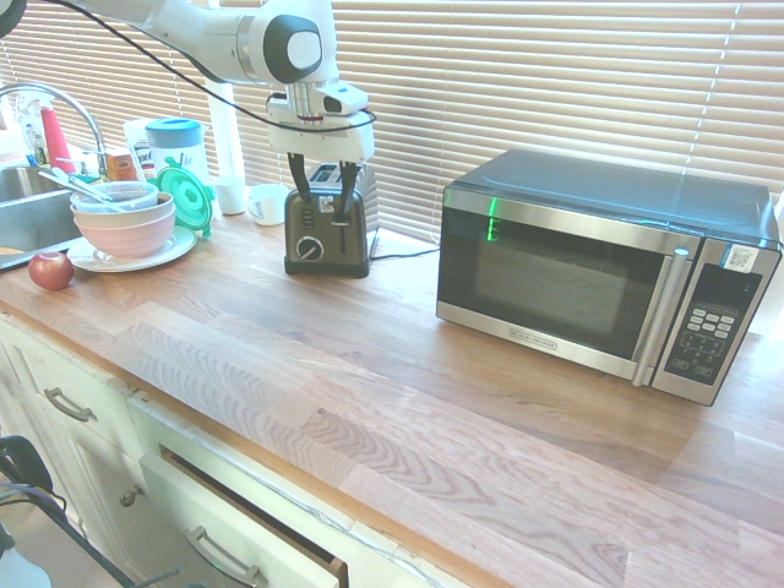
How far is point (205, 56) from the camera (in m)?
0.671
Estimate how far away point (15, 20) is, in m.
0.344
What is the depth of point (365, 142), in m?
0.762
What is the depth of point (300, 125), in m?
0.807
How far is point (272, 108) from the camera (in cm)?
81.5
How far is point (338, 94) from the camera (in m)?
0.731
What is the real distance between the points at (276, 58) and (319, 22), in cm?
10.7
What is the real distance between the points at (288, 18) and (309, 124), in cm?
18.6
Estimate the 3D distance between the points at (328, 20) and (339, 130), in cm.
15.3
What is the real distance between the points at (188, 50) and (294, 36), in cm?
15.0
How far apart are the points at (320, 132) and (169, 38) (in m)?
0.248
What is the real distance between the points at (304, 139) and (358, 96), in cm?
12.6
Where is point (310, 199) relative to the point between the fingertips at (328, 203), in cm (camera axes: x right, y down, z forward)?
-3.6, -1.1, 1.3
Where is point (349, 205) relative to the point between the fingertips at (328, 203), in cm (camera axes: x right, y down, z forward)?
4.1, 0.7, -2.8
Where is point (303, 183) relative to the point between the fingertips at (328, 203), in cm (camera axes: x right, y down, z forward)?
-4.5, -3.6, -1.0
